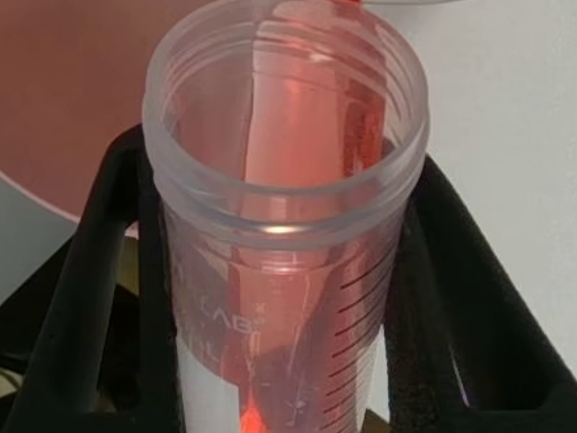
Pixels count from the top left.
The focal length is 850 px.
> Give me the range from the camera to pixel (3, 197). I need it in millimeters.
About 627 mm.
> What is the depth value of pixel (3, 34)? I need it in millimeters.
About 278 mm.
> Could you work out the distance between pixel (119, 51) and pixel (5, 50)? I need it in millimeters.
About 39 mm.
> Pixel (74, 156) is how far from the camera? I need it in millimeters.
About 276 mm.
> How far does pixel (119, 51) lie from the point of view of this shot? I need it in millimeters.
About 287 mm.
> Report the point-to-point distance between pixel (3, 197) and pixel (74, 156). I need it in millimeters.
About 381 mm.
